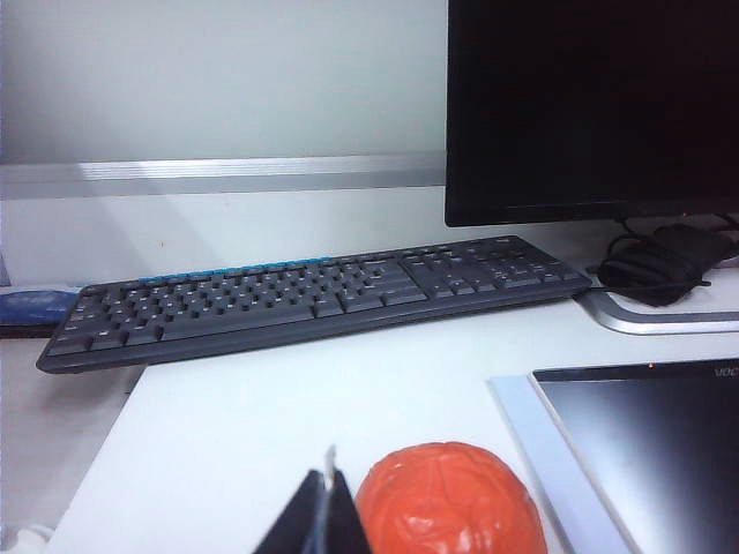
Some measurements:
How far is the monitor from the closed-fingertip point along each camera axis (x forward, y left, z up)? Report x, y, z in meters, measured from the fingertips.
0.296, -0.167, 0.163
